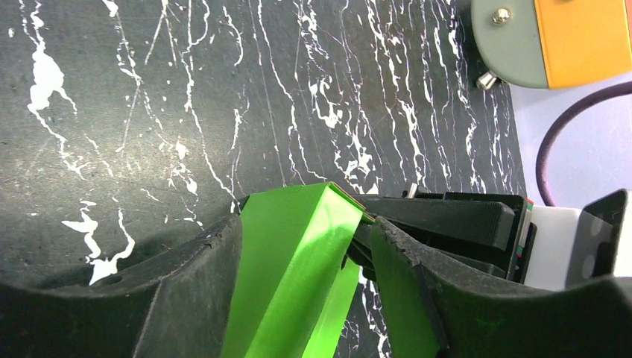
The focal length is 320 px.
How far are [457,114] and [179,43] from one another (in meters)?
0.386

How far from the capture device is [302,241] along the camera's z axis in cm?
14.4

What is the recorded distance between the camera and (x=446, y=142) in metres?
0.420

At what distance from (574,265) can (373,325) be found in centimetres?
18.4

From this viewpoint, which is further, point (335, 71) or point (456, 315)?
point (335, 71)

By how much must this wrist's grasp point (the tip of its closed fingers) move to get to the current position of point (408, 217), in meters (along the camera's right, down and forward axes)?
(0.057, 0.002, 0.028)

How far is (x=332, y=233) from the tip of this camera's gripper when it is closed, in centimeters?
1.5

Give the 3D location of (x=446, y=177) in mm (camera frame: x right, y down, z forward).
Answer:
(174, -5, 411)

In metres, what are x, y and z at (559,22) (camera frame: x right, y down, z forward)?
(0.312, -0.199, 0.398)

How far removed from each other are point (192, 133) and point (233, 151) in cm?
2.9

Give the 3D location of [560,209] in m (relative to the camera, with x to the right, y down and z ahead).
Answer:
(0.125, 0.014, 0.158)

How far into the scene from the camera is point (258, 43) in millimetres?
232

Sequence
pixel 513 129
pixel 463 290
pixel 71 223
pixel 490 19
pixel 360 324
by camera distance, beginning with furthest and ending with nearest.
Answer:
pixel 513 129
pixel 490 19
pixel 360 324
pixel 71 223
pixel 463 290

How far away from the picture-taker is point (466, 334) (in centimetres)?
6.0

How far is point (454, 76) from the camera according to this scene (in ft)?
1.499

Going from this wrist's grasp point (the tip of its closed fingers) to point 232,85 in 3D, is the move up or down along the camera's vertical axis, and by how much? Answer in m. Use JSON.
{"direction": "up", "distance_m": 0.082}

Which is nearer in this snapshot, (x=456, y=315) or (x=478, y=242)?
(x=456, y=315)

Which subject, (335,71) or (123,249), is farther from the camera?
(335,71)

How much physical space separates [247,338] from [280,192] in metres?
0.080

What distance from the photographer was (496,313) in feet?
0.164

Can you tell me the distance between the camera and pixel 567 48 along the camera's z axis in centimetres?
39.9

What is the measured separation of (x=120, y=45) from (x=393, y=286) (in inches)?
7.07

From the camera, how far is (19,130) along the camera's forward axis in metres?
0.141

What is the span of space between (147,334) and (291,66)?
22.4cm

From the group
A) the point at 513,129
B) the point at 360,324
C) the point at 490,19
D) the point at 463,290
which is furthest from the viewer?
the point at 513,129

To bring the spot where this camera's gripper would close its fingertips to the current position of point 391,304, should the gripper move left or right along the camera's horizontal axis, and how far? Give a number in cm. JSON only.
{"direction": "right", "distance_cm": 3.1}

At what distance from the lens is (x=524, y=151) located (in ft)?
2.129
